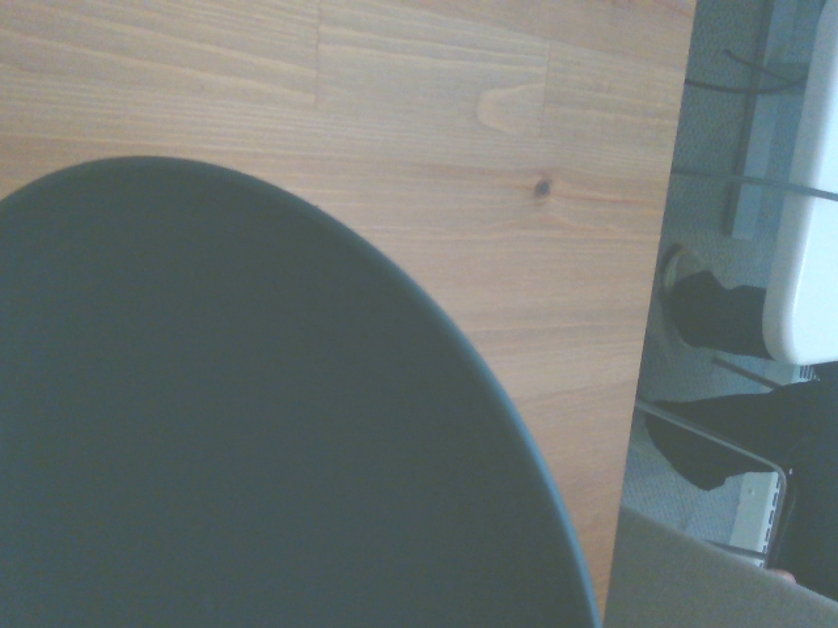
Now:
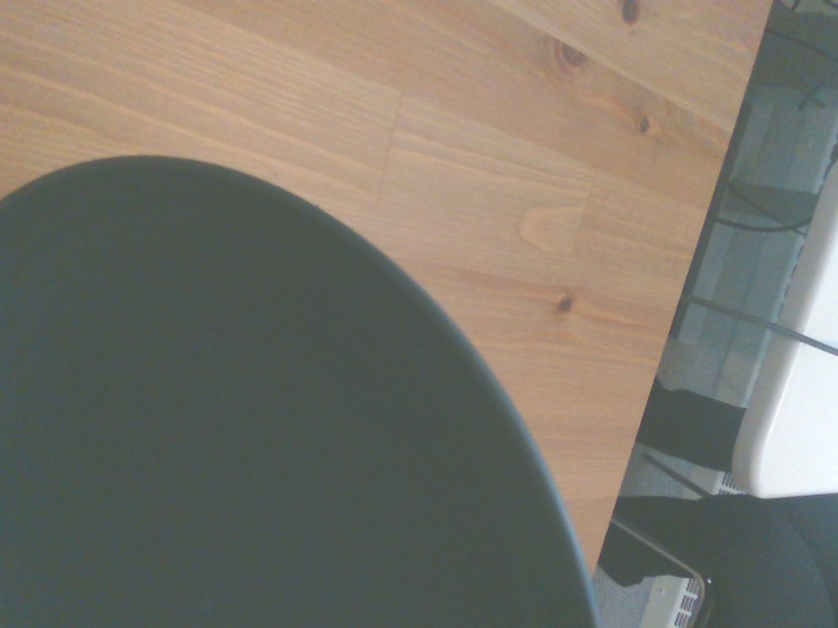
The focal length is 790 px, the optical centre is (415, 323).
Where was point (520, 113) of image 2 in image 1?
out of view
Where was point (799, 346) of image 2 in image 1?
[815, 201]
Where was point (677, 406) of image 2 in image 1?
[739, 303]
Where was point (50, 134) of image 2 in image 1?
out of view
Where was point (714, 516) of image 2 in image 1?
[787, 406]
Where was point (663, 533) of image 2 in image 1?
[737, 431]
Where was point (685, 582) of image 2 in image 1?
[774, 479]
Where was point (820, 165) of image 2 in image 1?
out of view
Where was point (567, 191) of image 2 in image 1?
[523, 69]
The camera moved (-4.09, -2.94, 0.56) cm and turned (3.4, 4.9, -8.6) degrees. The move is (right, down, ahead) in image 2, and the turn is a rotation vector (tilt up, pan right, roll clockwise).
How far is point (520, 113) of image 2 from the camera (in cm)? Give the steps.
Match in image 1: out of view, so can't triangulate
Depth by eye ≈ 36.3 cm
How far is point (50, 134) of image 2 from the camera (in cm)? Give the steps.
Match in image 1: out of view, so can't triangulate
Depth by eye ≈ 24.0 cm
